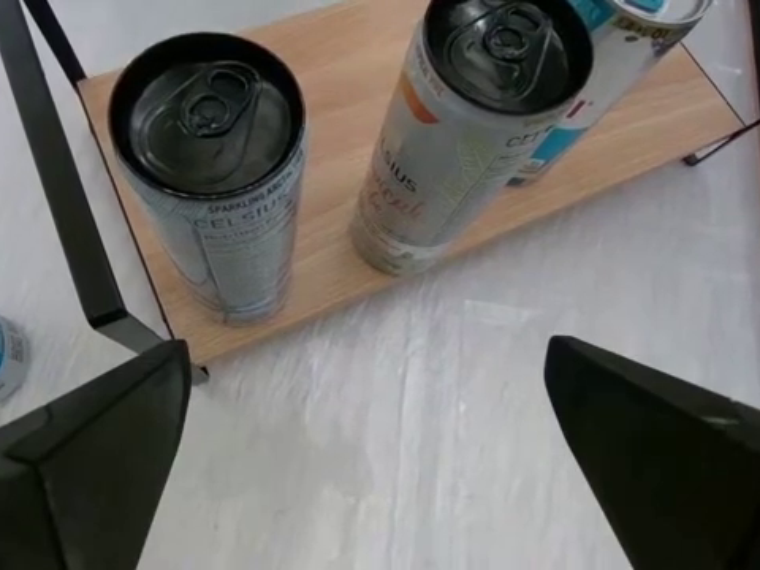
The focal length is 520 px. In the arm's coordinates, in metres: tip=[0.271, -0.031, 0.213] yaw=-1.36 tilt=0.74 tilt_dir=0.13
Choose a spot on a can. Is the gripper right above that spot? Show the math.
Can: pixel (499, 54)
Going straight down, the gripper lands at: (310, 450)
Error right in the image ~ 0.045 m
Error up in the image ~ 0.102 m
Image right, in the arm's axes = (cos(yaw), sin(yaw)) = (cos(-1.36), sin(-1.36)) = (0.209, -0.978)
Image up, in the arm's axes = (-sin(yaw), cos(yaw)) = (0.978, 0.209)
Move = error right * image right + error up * image up = 0.045 * (0.209, -0.978) + 0.102 * (0.978, 0.209) = (0.109, -0.023) m
New position = tip + move = (0.271, -0.031) + (0.109, -0.023) = (0.380, -0.054) m
Distance to move = sqrt(0.109**2 + (-0.023)**2) = 0.111 m
Lined up (within 0.02 m)? 0.111 >= 0.02, so no
